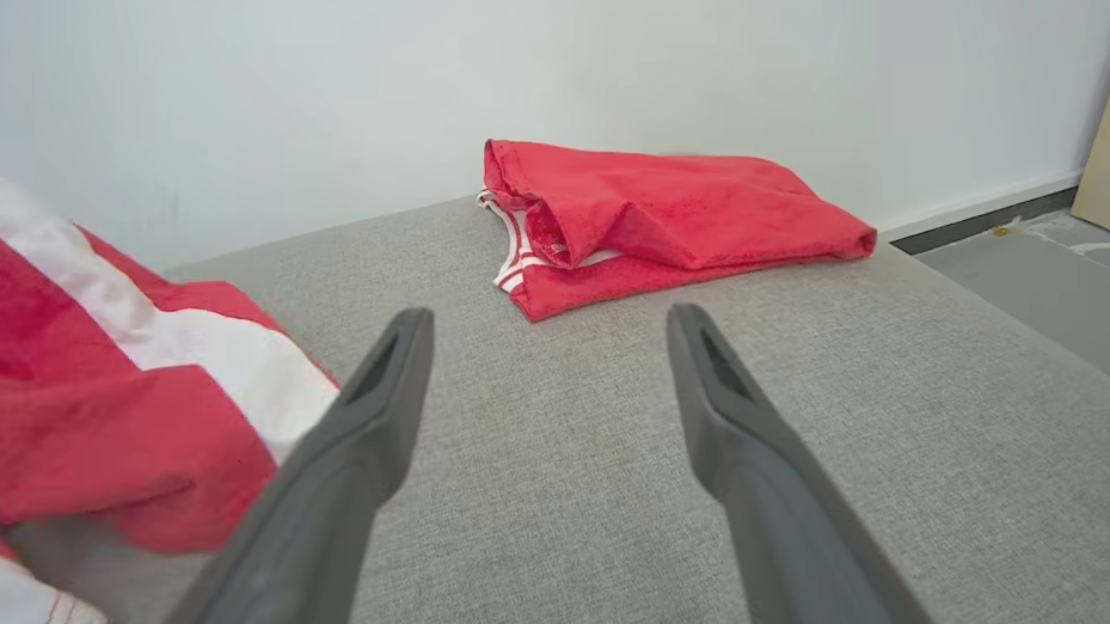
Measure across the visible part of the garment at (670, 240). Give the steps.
Physical size ≈ 22.1 cm
Edge pixels: (507, 230), (868, 254)
Size in the image = √((868 − 507)² + (254 − 230)²) = 362 px
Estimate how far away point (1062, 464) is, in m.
0.21
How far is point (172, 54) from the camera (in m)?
0.53
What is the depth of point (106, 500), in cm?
19.1
